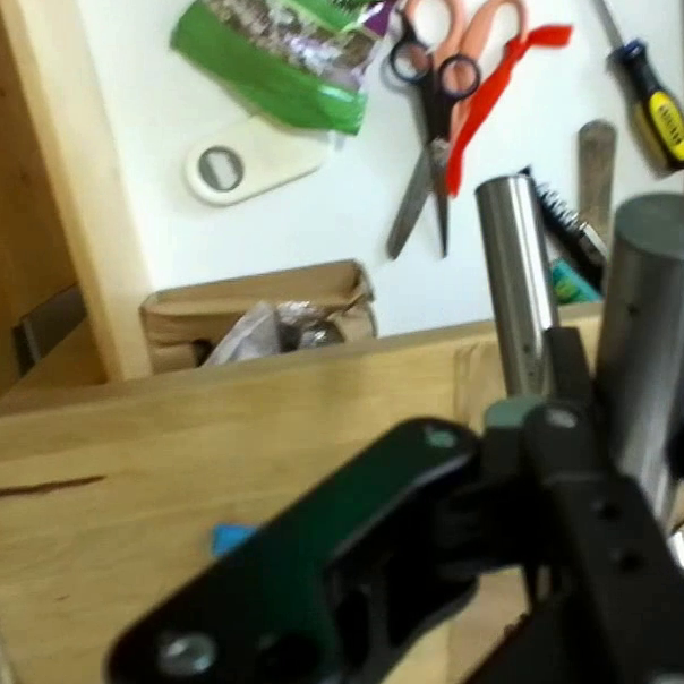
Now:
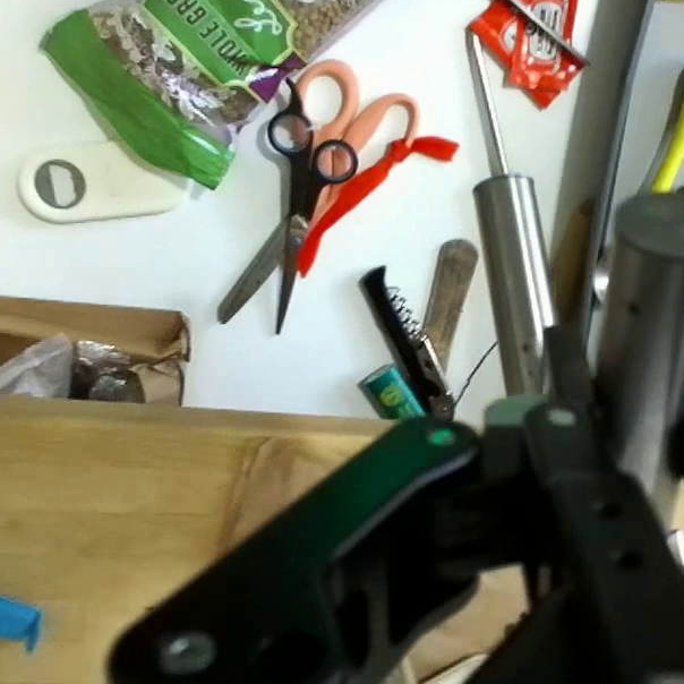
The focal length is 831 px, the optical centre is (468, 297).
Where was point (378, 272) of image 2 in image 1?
[525, 172]
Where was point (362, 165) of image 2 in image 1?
[485, 73]
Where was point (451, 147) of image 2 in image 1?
[565, 31]
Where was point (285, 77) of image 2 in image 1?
[394, 8]
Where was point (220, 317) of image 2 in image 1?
[390, 254]
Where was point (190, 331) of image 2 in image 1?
[367, 273]
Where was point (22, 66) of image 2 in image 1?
[161, 67]
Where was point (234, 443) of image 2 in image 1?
[445, 356]
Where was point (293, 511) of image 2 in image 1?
on the gripper
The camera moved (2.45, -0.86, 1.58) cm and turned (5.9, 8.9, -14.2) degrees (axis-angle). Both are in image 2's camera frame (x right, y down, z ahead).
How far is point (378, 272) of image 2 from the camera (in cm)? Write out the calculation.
In image 1: (525, 172)
Lens distortion: small
With the camera's turn undone = (525, 172) rotated by (-5.9, -8.9, 14.2) degrees = (415, 260)
Disparity in x = 415 - 378 = 37 px
Pixels from centre = 415 - 468 = -53 px
Depth = (focal length · move right - pixels from centre · move ahead) / disparity = (831 · 2.45 - (-53) · 1.58) / 37 = (2035.95 - (-83.74)) / 37 = 2119.69 / 37 = 57.3 cm
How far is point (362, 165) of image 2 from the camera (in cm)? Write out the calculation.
In image 1: (485, 73)
Lens distortion: small
With the camera's turn undone = (485, 73) rotated by (-5.9, -8.9, 14.2) degrees = (401, 156)
Disparity in x = 401 - 362 = 39 px
Pixels from centre = 401 - 468 = -67 px
Depth = (focal length · move right - pixels from centre · move ahead) / disparity = (831 · 2.45 - (-67) · 1.58) / 39 = (2035.95 - (-105.86)) / 39 = 2141.81 / 39 = 54.9 cm
